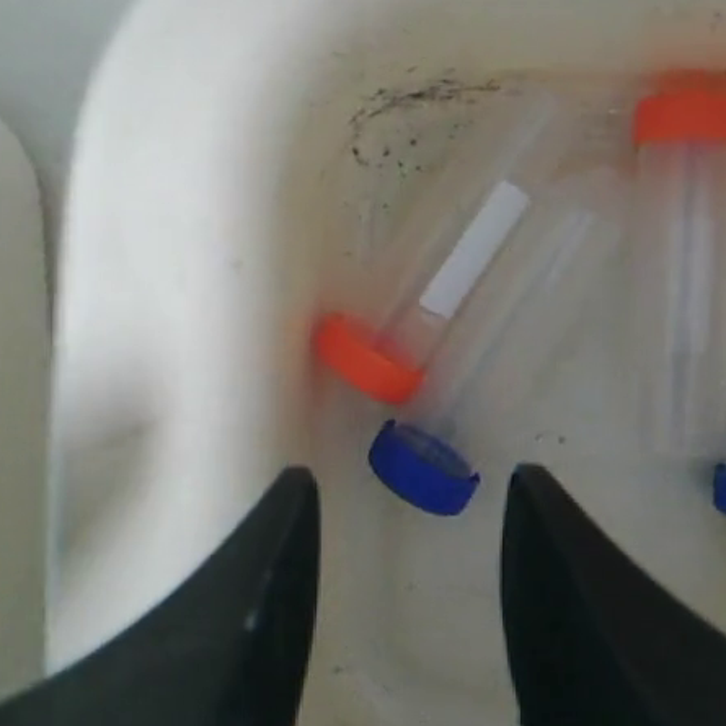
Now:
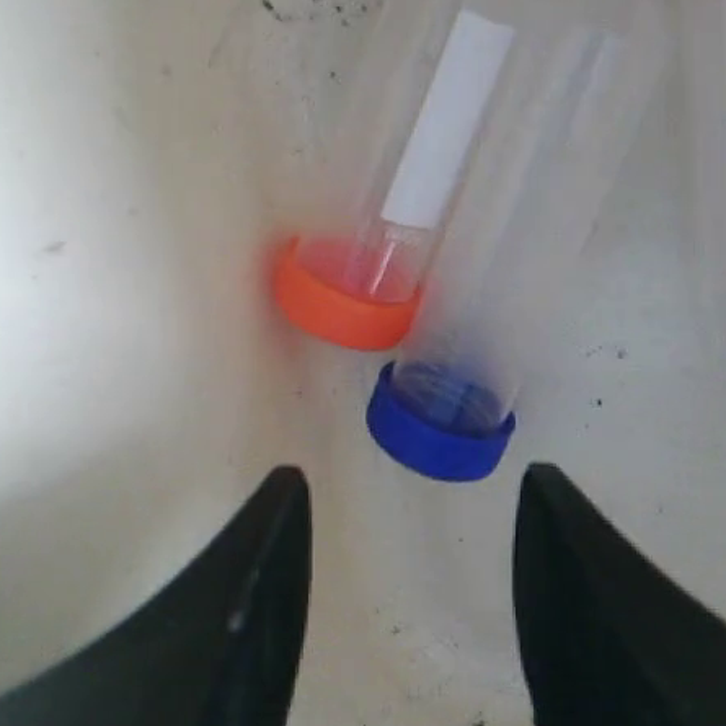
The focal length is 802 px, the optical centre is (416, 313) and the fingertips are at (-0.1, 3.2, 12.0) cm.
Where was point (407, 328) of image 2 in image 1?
[414, 390]
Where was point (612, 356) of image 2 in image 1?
[555, 440]
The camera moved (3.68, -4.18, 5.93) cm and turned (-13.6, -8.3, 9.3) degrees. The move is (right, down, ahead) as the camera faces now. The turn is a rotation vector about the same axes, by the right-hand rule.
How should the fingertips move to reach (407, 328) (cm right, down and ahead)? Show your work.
Same point in image 1: (414, 390)
Lens distortion: small
With the camera's turn undone = (414, 390) rotated by (13.6, 8.3, -9.3) degrees = (528, 189)
Shift in y = 189 - 328 = -139 px
Pixels from centre = 189 - 313 = -124 px
Depth = (focal length * move down - pixels from centre * move ahead) / shift = (802 * (-4.18) - (-124) * 5.93) / (-139) = (-3352.36 - (-735.32)) / (-139) = -2617.04 / (-139) = 18.8 cm
Right of the camera = (x - centre x) * depth / focal length = (407 - 416) * 18.8 / 802 = -0.2 cm
Down from the camera = (y - centre y) * depth / focal length = (328 - 313) * 18.8 / 802 = 0.4 cm
Offset = (right, down, depth) - fingertips = (-0.2, 0.4, 18.8) - (-0.1, 3.2, 12.0) = (-0.1, -2.8, 6.8) cm
Between the fingers? no
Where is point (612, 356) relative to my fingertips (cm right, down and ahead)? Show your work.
Same point in image 1: (555, 440)
Lens distortion: small
With the camera's turn undone = (555, 440) rotated by (13.6, 8.3, -9.3) degrees = (681, 216)
Shift in y = 216 - 356 = -140 px
Pixels from centre = 216 - 313 = -97 px
Depth = (focal length * move down - pixels from centre * move ahead) / shift = (802 * (-4.18) - (-97) * 5.93) / (-140) = (-3352.36 - (-575.21)) / (-140) = -2777.15 / (-140) = 19.8 cm
Right of the camera = (x - centre x) * depth / focal length = (612 - 416) * 19.8 / 802 = 4.8 cm
Down from the camera = (y - centre y) * depth / focal length = (356 - 313) * 19.8 / 802 = 1.1 cm
Offset = (right, down, depth) - fingertips = (4.8, 1.1, 19.8) - (-0.1, 3.2, 12.0) = (4.9, -2.1, 7.8) cm
Between the fingers? no
